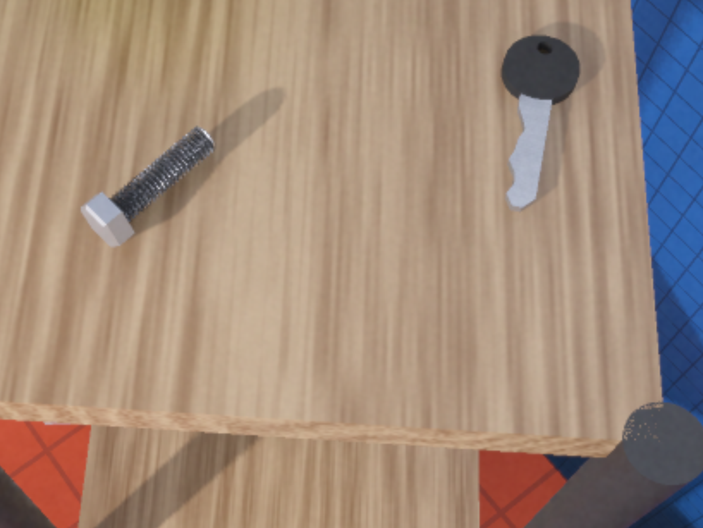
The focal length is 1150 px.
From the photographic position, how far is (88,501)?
51.3cm

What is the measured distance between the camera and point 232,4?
0.305m

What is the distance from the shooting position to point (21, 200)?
278 millimetres

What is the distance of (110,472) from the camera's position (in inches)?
20.42

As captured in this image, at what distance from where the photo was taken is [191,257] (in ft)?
0.900

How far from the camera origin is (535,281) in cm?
27.7
